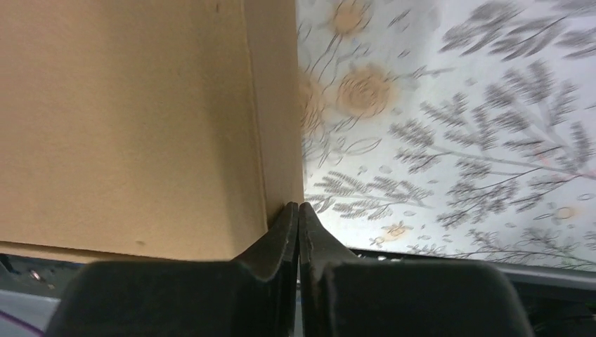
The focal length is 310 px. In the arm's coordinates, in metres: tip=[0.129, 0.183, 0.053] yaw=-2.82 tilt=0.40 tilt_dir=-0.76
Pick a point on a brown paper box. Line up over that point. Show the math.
Brown paper box: pixel (152, 163)
Going straight down, the gripper lands at: (315, 162)
Offset right in the image ≈ -0.062 m
Offset up in the image ≈ 0.029 m
Image right, in the arm's axes = (cos(yaw), sin(yaw)) = (cos(-2.82), sin(-2.82)) = (-0.949, -0.316)
Image up, in the arm's axes = (-sin(yaw), cos(yaw)) = (0.316, -0.949)
Move = offset right × image right + offset up × image up = -0.062 × (-0.949, -0.316) + 0.029 × (0.316, -0.949) = (0.068, -0.008) m
Target = tip + move = (0.129, 0.183) + (0.068, -0.008) = (0.197, 0.175) m
Distance to move = √(0.068² + (-0.008)²) = 0.068 m
Lined up before the move (within 0.02 m)? 0.068 ≥ 0.02, so no
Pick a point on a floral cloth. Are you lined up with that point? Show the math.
Floral cloth: pixel (448, 83)
Going straight down, the gripper lands at: (315, 162)
Offset right in the image ≈ 0.067 m
Offset up in the image ≈ 0.052 m
Image right, in the arm's axes = (cos(yaw), sin(yaw)) = (cos(-2.82), sin(-2.82)) = (-0.949, -0.316)
Image up, in the arm's axes = (-sin(yaw), cos(yaw)) = (0.316, -0.949)
Move = offset right × image right + offset up × image up = 0.067 × (-0.949, -0.316) + 0.052 × (0.316, -0.949) = (-0.047, -0.071) m
Target = tip + move = (0.129, 0.183) + (-0.047, -0.071) = (0.082, 0.112) m
Distance to move = √((-0.047)² + (-0.071)²) = 0.085 m
Lined up (within 0.02 m)? 0.085 ≥ 0.02, so no
